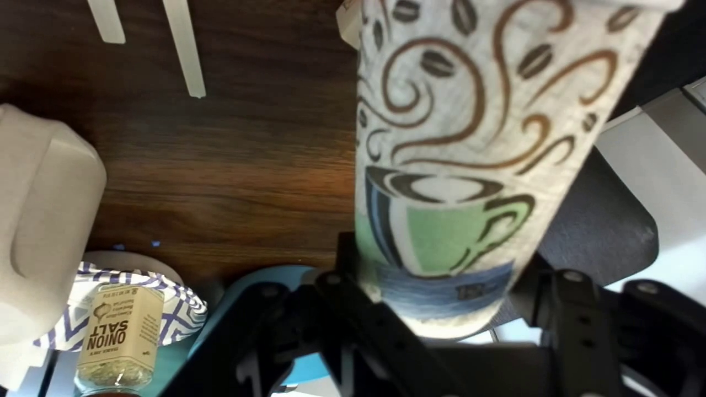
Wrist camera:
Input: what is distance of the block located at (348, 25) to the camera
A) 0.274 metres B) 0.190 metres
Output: B
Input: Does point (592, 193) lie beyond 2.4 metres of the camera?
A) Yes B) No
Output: B
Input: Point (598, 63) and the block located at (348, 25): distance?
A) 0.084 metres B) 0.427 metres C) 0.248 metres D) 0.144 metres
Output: D
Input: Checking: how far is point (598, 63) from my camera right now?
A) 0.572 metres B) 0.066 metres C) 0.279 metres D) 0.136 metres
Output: B
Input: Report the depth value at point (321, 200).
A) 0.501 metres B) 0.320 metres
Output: B
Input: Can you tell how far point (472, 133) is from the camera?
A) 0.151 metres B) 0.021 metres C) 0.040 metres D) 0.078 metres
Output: D
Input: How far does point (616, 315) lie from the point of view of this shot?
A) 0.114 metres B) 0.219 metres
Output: A
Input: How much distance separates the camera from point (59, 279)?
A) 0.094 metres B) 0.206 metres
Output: B
